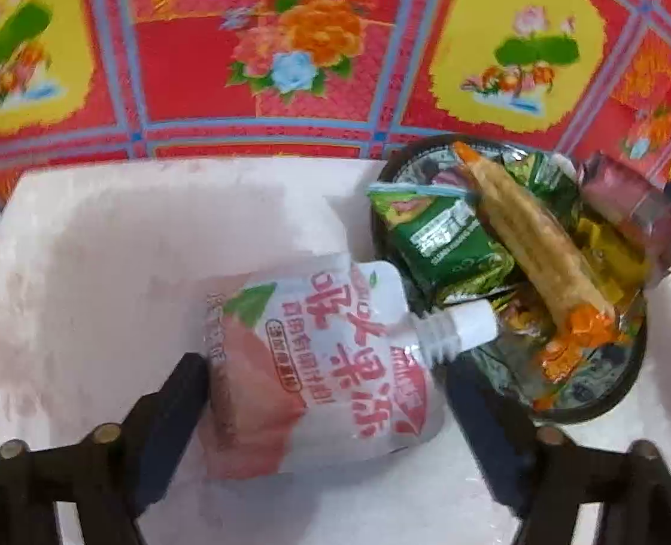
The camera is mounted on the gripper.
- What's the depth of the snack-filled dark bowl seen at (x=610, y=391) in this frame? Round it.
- Roughly 13 cm
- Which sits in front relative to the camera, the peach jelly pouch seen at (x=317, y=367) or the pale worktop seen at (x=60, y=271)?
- The peach jelly pouch
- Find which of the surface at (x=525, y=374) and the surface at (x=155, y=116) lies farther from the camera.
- The surface at (x=155, y=116)
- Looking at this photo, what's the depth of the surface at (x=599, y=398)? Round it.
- Roughly 13 cm
